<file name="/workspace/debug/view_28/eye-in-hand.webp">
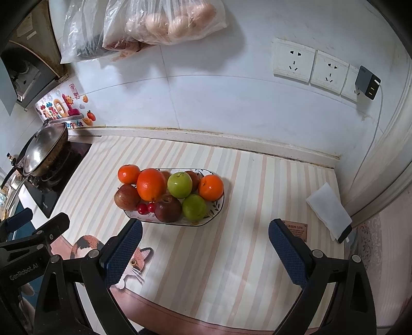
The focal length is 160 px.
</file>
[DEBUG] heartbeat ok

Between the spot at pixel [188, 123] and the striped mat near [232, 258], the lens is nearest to the striped mat near [232, 258].
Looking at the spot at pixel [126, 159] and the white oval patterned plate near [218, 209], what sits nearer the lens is the white oval patterned plate near [218, 209].
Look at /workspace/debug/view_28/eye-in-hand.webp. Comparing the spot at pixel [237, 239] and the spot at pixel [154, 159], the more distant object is the spot at pixel [154, 159].
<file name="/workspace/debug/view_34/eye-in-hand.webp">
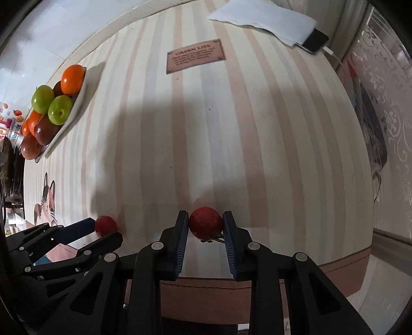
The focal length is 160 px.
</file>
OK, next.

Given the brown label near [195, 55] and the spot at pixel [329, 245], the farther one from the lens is the brown label near [195, 55].
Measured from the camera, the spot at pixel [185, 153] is 14.7 centimeters away.
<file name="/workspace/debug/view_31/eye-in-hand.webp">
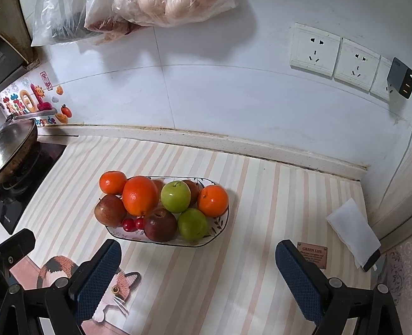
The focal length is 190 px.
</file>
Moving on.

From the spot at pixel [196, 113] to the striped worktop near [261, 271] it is 38.0 centimeters.
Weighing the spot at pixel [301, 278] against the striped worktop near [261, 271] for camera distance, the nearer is the spot at pixel [301, 278].
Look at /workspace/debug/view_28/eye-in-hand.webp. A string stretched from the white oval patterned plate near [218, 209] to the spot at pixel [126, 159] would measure 37.5 centimeters.
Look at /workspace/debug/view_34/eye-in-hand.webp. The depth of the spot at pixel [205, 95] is 14.9 centimeters.
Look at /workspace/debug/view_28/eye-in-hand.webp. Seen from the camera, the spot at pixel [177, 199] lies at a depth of 35.0 centimeters.
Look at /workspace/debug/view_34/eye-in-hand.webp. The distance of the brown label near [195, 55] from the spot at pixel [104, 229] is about 23.0 centimeters.
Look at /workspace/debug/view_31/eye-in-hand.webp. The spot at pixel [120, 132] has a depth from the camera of 57.4 centimeters.
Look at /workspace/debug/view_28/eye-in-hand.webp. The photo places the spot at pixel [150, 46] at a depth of 25.2 centimeters.
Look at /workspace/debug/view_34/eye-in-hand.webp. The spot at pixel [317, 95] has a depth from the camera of 12.0 centimeters.
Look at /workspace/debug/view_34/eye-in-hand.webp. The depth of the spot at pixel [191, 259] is 13.6 centimeters.
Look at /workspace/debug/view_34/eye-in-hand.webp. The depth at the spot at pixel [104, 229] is 14.1 centimeters.
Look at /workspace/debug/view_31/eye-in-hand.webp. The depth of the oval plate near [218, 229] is 35.2 centimeters.
